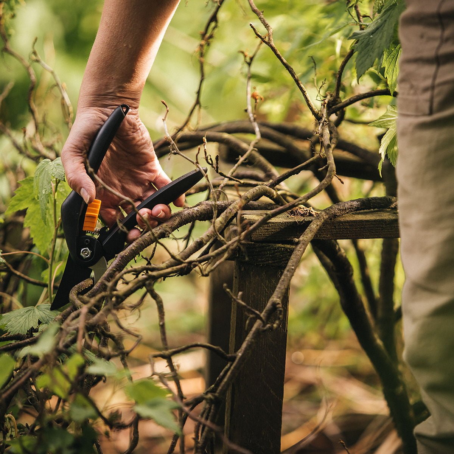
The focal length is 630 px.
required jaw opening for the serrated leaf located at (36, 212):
0.080 m
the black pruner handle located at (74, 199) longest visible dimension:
0.144 m
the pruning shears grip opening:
0.064 m
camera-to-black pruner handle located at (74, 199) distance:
0.570 m
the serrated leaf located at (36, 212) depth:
0.665 m
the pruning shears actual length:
0.194 m
